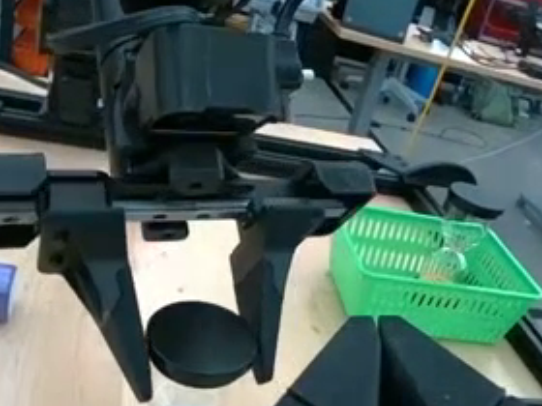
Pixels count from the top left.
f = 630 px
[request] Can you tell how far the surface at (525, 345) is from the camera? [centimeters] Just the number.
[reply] 47.7
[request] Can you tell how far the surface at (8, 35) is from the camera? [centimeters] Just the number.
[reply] 249.5
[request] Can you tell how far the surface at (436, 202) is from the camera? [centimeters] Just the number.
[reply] 68.1
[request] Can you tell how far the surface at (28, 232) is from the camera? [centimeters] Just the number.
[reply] 27.0
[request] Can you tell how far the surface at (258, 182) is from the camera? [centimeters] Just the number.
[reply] 29.6
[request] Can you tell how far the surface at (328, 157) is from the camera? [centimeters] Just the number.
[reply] 73.0
